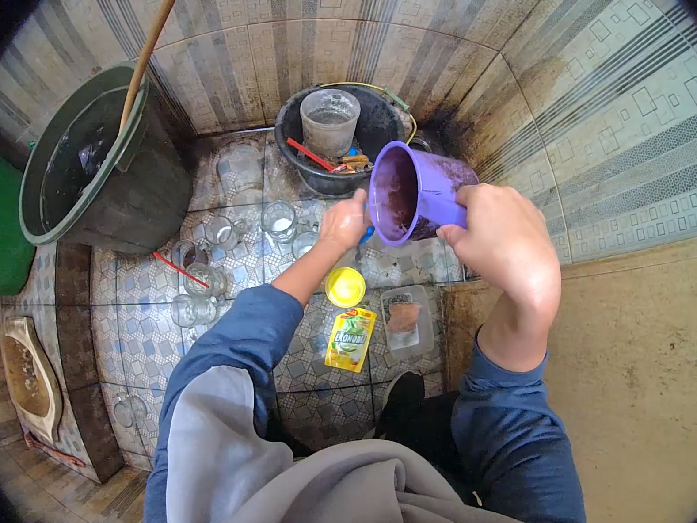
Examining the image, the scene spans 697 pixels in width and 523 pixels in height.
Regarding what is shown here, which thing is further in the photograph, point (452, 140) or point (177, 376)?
point (452, 140)

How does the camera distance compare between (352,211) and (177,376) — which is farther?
(352,211)

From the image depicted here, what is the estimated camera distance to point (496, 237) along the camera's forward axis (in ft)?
0.534

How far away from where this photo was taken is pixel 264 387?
274mm

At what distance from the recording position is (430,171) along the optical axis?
297 millimetres

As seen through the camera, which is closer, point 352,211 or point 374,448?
point 374,448

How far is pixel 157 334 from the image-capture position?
60.9 centimetres

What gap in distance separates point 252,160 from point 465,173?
608 millimetres

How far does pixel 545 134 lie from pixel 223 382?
2.081ft

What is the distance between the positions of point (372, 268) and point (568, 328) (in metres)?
0.508

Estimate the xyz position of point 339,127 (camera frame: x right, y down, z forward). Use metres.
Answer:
(-0.021, -0.294, 0.545)

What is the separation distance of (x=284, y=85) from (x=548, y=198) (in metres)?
0.648

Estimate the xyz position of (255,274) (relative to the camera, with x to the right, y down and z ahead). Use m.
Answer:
(-0.241, 0.032, 0.673)

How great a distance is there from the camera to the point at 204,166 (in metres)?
0.693

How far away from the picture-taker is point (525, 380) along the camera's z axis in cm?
22.6

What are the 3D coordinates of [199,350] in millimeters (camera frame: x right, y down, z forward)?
(-160, 93, 248)

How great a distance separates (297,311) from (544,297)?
0.277 meters

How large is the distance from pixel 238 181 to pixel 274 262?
25.9cm

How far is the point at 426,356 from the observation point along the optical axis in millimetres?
699

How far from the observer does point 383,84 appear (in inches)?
23.24

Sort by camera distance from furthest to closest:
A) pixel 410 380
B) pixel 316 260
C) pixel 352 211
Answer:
pixel 410 380
pixel 352 211
pixel 316 260

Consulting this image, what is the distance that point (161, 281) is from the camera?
634 mm

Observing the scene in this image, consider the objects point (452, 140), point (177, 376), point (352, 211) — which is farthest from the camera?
point (452, 140)
